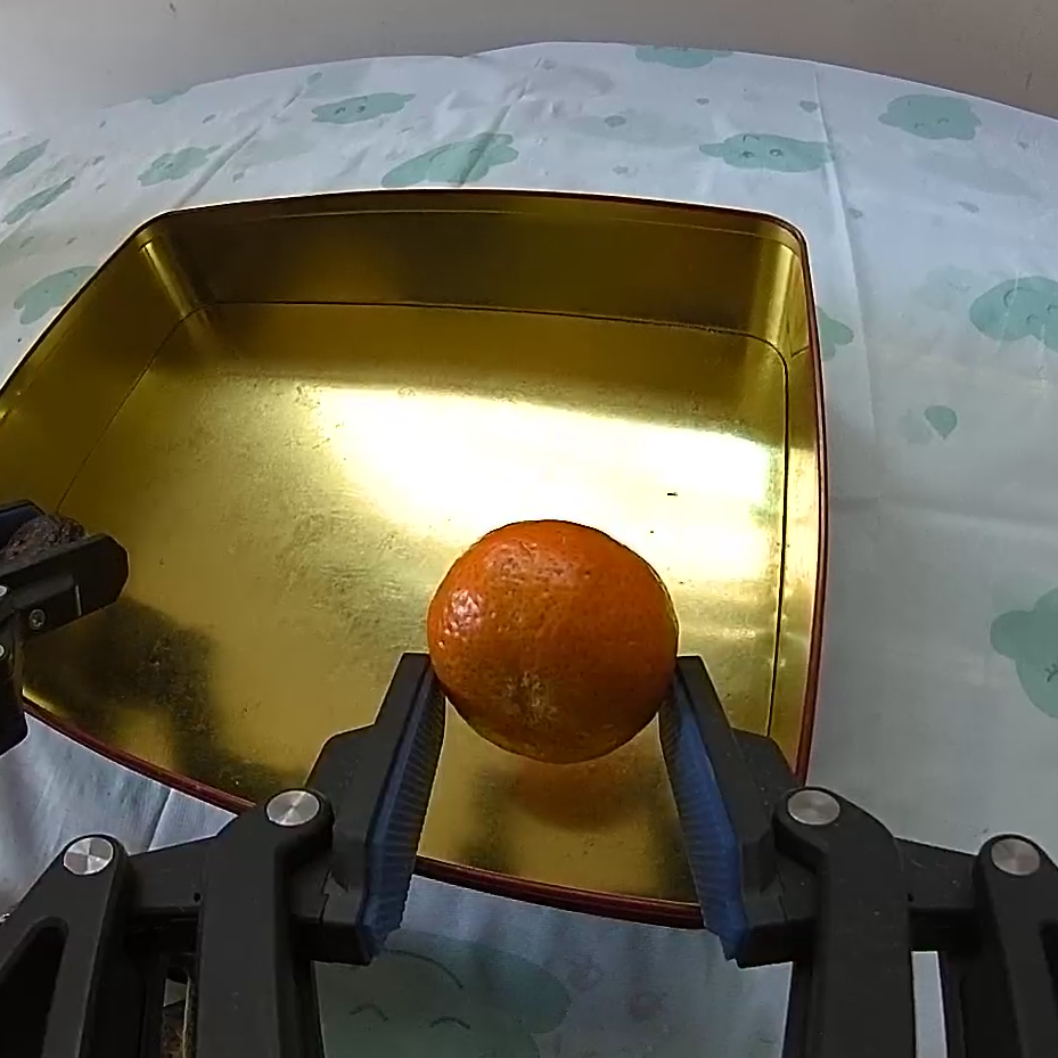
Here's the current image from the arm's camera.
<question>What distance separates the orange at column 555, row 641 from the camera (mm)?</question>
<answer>Approx. 103 mm.</answer>
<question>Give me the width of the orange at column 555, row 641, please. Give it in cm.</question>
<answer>Approx. 4 cm.</answer>
